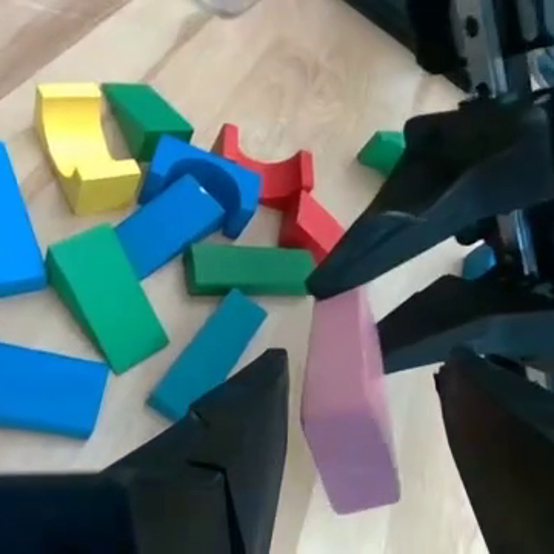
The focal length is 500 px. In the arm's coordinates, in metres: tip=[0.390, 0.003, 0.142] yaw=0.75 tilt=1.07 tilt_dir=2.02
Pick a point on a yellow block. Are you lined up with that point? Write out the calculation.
Yellow block: pixel (99, 177)
Going straight down, the gripper lands at: (356, 369)
Error right in the image ≈ -0.070 m
Error up in the image ≈ 0.127 m
Image right, in the arm's axes = (cos(yaw), sin(yaw)) = (cos(0.75), sin(0.75)) = (0.732, 0.682)
Image up, in the arm's axes = (-sin(yaw), cos(yaw)) = (-0.682, 0.732)
Move = error right × image right + error up × image up = -0.070 × (0.732, 0.682) + 0.127 × (-0.682, 0.732) = (-0.138, 0.045) m
Goal = tip + move = (0.390, 0.003) + (-0.138, 0.045) = (0.252, 0.048) m
Length of the move = √((-0.138)² + 0.045²) = 0.145 m
Lined up (within 0.02 m)? 0.145 ≥ 0.02, so no
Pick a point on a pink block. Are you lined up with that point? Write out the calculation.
Pink block: pixel (345, 402)
Going straight down, the gripper lands at: (356, 369)
Error right in the image ≈ -0.005 m
Error up in the image ≈ -0.009 m
Image right, in the arm's axes = (cos(yaw), sin(yaw)) = (cos(0.75), sin(0.75)) = (0.732, 0.682)
Image up, in the arm's axes = (-sin(yaw), cos(yaw)) = (-0.682, 0.732)
Move = error right × image right + error up × image up = -0.005 × (0.732, 0.682) + (-0.009) × (-0.682, 0.732) = (0.002, -0.010) m
Goal = tip + move = (0.390, 0.003) + (0.002, -0.010) = (0.392, -0.007) m
Length of the move = √(0.002² + (-0.010)²) = 0.010 m
Lined up (within 0.02 m)? 0.010 < 0.02, so yes
